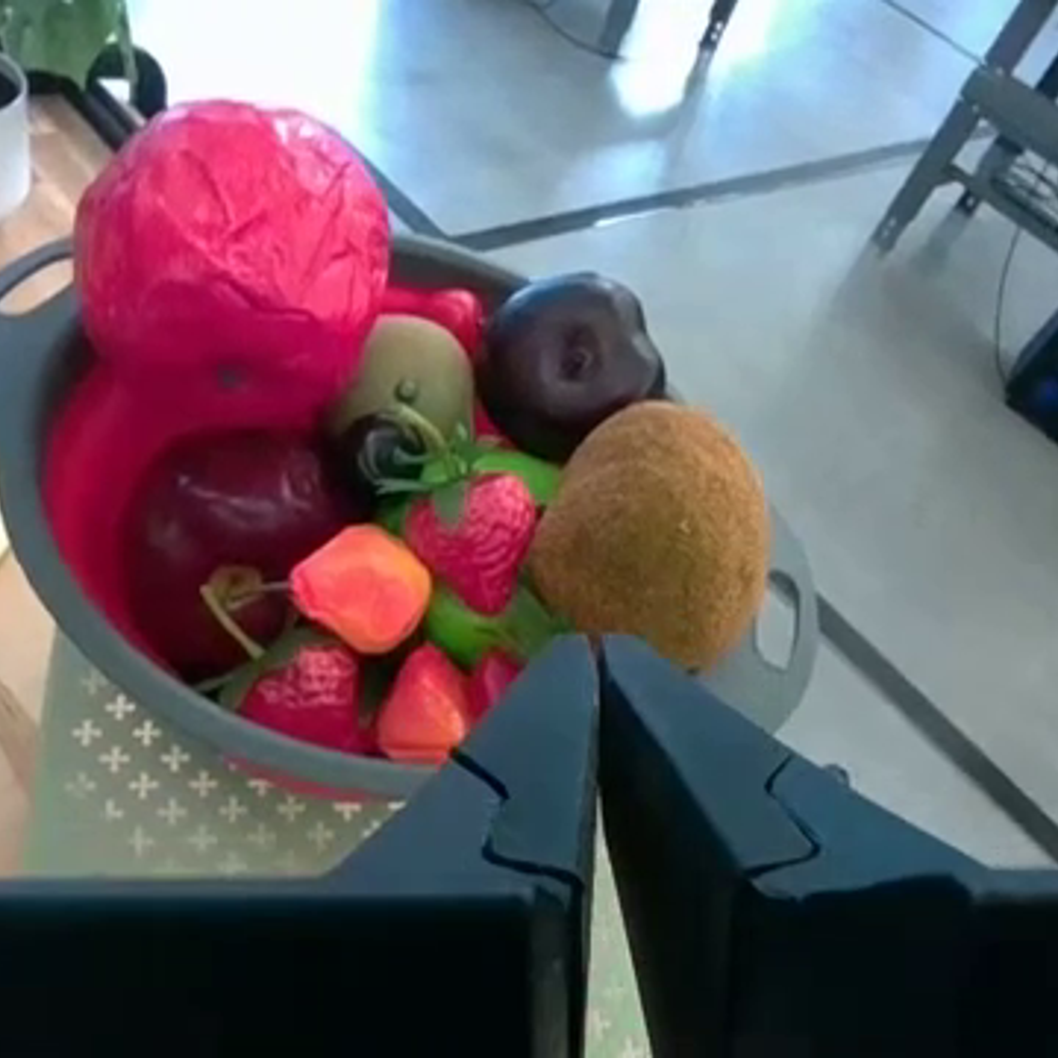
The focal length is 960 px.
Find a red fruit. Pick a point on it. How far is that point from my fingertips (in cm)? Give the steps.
Where the fingertips would meet: at (617, 686), depth ≈ 10.9 cm
Red fruit: at (465, 542), depth ≈ 23.0 cm
Forward = object depth - fingertip depth = 23.0 - 10.9 = 12.1 cm
Right of the fingertips ≈ -2.5 cm
Down from the fingertips ≈ -1.4 cm
Straight-line distance = √(forward² + right² + down²) = √(12.1² + (-2.5)² + (-1.4)²) = 12.4 cm
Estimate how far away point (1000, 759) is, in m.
1.736
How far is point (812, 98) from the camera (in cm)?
361.0
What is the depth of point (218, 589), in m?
0.241
